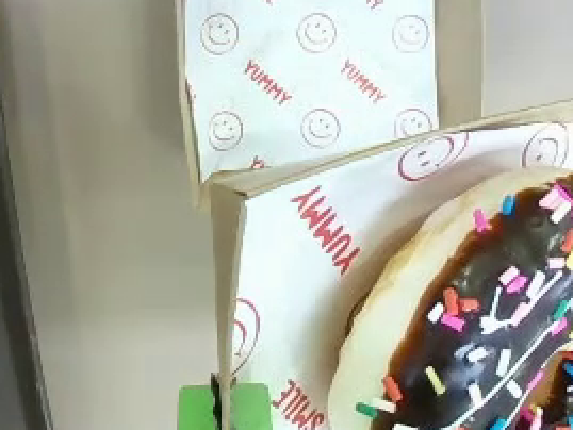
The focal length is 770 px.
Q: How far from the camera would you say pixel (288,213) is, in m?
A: approximately 0.134 m
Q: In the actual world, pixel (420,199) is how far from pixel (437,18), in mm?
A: approximately 231 mm
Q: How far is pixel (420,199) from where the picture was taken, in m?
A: approximately 0.145 m
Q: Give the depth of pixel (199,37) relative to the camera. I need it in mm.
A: approximately 331 mm
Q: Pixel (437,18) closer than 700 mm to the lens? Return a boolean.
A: true
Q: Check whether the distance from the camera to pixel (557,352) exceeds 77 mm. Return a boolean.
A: true
